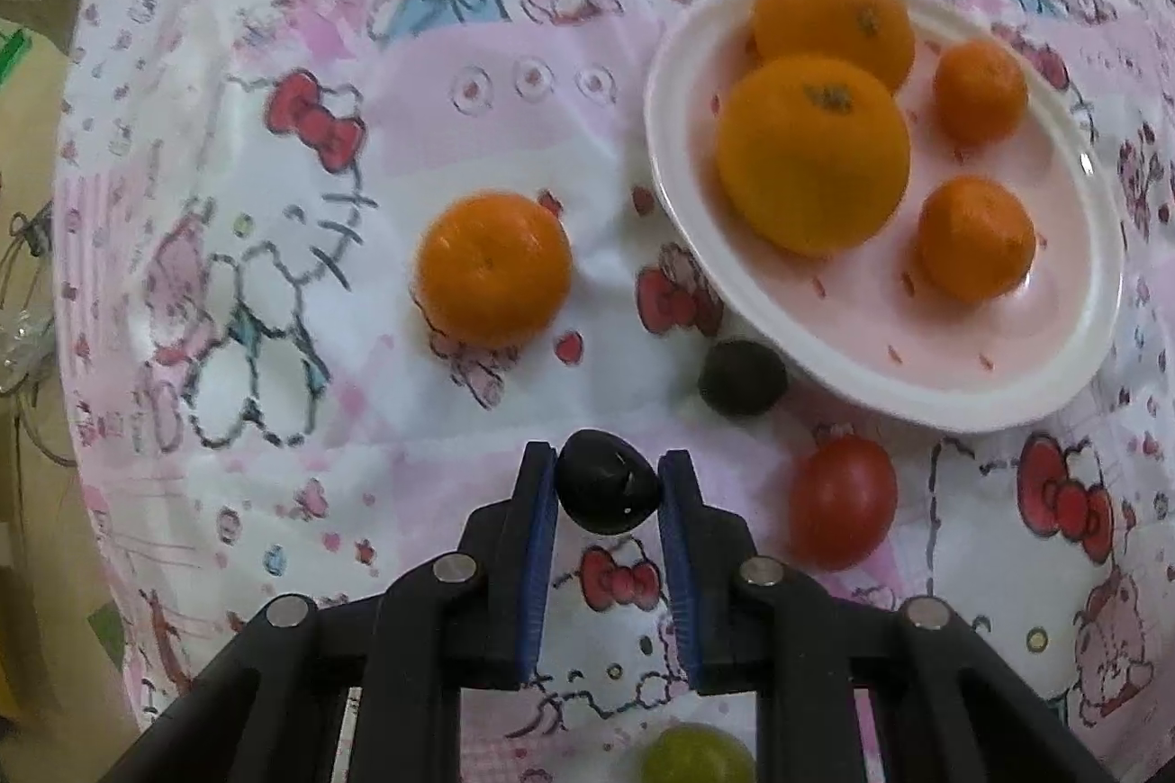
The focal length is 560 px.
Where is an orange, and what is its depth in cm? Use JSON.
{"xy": [493, 265], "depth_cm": 14.0}
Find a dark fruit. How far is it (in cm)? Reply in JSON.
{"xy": [609, 488], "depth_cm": 10.9}
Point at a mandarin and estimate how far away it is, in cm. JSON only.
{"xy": [818, 4], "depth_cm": 15.6}
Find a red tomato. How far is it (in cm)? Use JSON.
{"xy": [844, 488], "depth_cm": 13.5}
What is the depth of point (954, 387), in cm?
14.5
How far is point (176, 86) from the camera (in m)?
0.18
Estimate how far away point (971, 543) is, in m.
0.14
